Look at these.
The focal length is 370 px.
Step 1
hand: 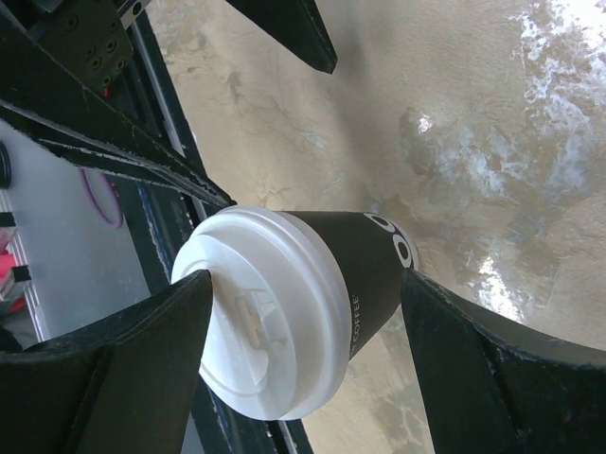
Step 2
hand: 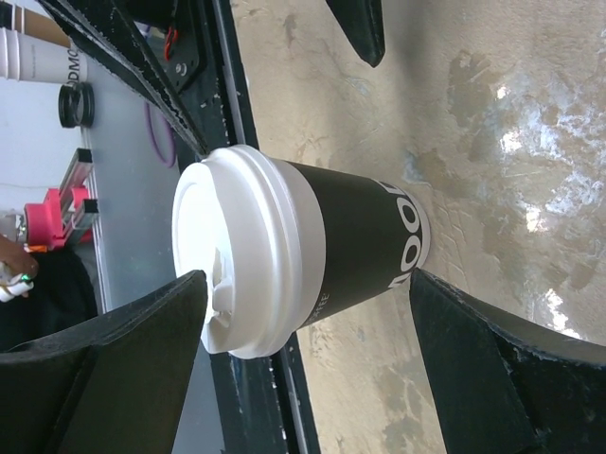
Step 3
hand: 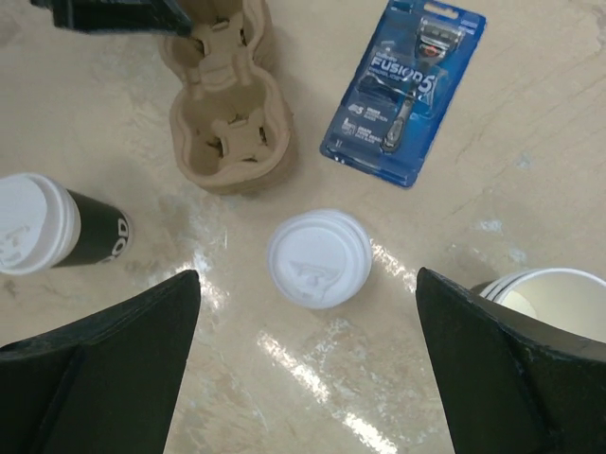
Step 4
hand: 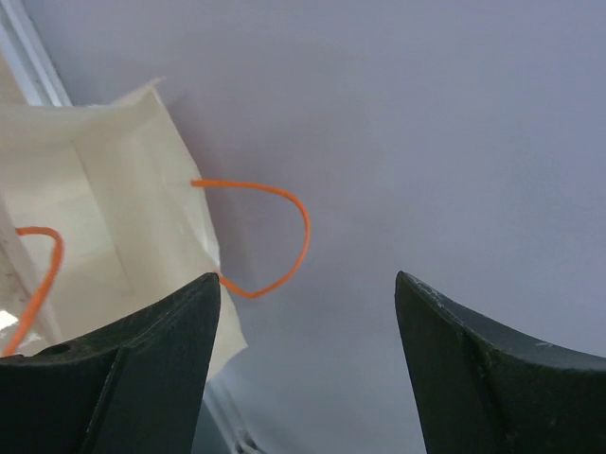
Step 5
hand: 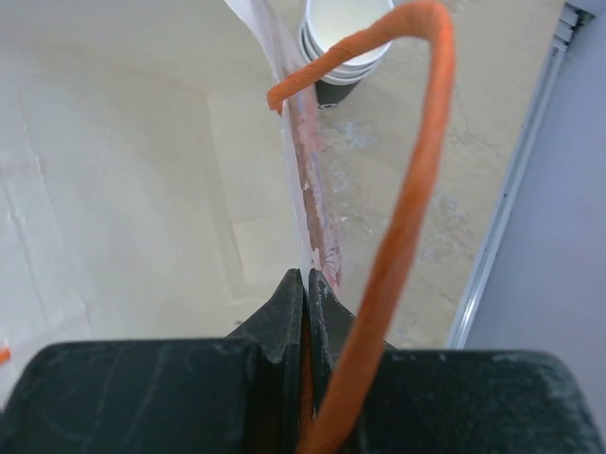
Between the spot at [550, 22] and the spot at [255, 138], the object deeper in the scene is the spot at [550, 22].
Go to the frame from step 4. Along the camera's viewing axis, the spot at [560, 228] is 8.2 in out.
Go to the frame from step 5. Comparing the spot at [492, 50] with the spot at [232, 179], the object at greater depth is the spot at [492, 50].
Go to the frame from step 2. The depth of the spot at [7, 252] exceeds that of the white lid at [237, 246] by 29.0 in.
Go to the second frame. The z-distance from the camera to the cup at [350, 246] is 6.2 in.
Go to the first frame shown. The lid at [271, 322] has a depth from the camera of 5.1 in.
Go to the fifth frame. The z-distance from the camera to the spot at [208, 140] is 15.8 in.
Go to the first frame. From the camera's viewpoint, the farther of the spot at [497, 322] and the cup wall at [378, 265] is the cup wall at [378, 265].
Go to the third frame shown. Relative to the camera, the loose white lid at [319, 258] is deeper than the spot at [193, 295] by 8.6 in.
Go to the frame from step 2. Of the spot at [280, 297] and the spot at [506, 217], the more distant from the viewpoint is the spot at [506, 217].
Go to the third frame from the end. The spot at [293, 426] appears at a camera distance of 14.4 in.
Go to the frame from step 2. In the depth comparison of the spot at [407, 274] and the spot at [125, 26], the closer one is the spot at [125, 26].
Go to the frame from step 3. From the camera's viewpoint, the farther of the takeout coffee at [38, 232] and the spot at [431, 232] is the spot at [431, 232].
